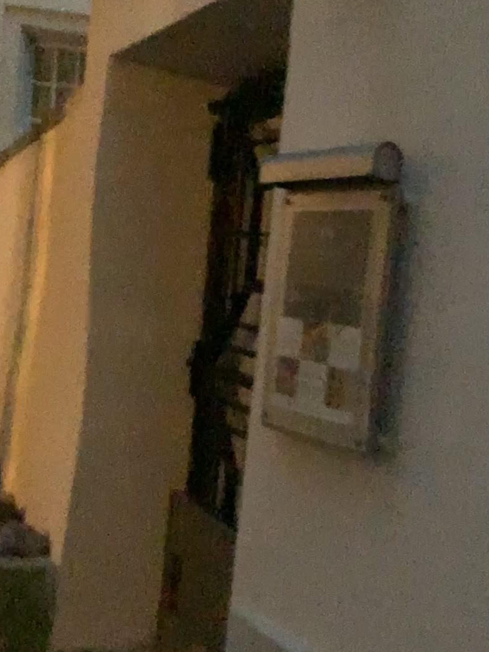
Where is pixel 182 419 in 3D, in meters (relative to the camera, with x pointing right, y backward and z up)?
(-0.22, -3.69, -0.34)

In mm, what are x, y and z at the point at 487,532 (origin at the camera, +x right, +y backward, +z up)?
(400, -1636, -340)

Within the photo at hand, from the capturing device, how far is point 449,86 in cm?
180

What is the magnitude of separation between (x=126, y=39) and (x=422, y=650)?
231 cm

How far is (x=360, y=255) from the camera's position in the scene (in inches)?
75.1

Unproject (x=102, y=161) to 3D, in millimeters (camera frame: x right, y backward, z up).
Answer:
(-492, -3529, 573)

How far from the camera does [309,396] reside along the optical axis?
2.03 meters

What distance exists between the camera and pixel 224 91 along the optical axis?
3597 mm

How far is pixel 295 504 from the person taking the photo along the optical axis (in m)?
2.12

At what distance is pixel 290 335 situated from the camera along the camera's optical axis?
211 cm

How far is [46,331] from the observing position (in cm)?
433

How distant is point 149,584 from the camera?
3.65 m

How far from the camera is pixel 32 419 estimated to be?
431cm

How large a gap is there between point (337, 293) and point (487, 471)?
1.63 feet
